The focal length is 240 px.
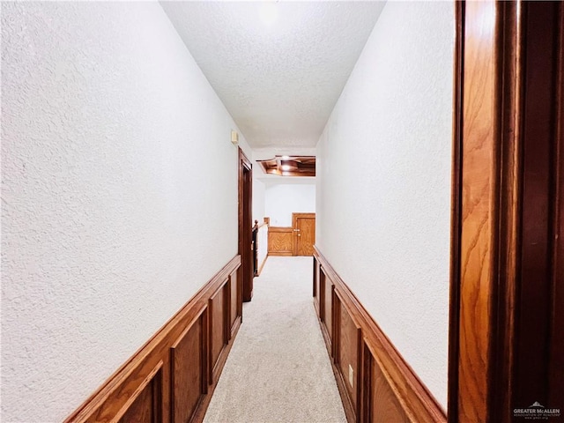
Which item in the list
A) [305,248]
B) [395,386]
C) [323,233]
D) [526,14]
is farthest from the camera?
[305,248]

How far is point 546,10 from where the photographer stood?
46cm

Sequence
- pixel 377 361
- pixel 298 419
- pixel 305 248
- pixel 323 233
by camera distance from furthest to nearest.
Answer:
pixel 305 248 > pixel 323 233 > pixel 298 419 > pixel 377 361

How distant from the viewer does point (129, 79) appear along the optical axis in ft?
2.77

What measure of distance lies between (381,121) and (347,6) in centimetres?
51

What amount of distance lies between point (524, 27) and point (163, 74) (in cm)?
120

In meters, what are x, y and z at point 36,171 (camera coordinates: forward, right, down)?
(0.54, -0.55, -0.09)

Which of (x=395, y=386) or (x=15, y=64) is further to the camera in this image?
(x=395, y=386)

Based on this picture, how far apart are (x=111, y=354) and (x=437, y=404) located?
98cm

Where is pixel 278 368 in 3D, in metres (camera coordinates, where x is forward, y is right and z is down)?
(2.06, -0.03, 1.35)

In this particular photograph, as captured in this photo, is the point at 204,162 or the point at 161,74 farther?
the point at 204,162

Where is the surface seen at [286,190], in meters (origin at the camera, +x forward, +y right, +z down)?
(7.57, 0.15, -0.65)

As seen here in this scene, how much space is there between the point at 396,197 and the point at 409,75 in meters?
0.43

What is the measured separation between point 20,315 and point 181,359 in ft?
3.16

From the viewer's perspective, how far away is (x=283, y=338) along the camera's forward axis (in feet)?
8.36

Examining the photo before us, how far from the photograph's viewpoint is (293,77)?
5.33ft

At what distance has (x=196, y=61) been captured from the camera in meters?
1.43

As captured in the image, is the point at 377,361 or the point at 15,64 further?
the point at 377,361

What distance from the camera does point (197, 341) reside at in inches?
59.8

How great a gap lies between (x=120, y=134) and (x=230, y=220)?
167 centimetres

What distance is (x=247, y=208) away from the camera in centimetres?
344

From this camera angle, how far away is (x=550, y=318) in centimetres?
48

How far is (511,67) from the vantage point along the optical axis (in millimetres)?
472
